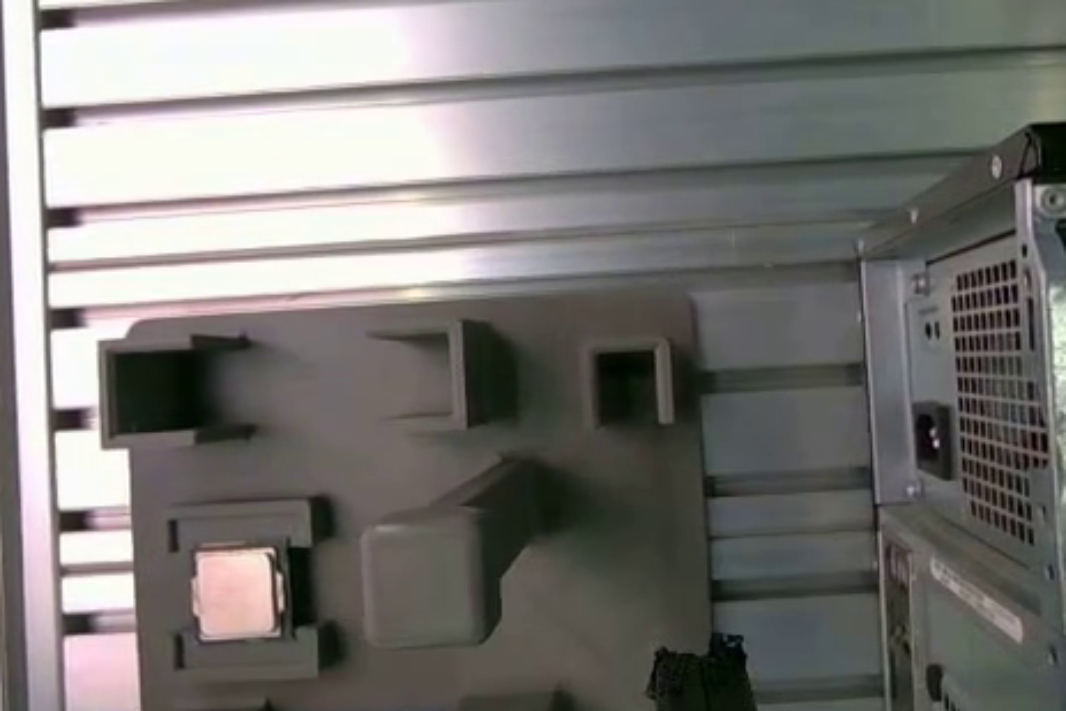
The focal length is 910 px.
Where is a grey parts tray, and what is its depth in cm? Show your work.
Location: (305, 449)
Opposite edges: (137, 597), (705, 563)
Apparent size = √((705 - 137)² + (597 - 563)²) = 569 px
True size ≈ 21.9 cm
Depth = focal length × true size / apparent size = 910 × 21.9 / 569 = 35.0 cm
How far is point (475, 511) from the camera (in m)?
0.212
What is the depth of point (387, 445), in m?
0.347
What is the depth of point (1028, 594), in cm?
21.1
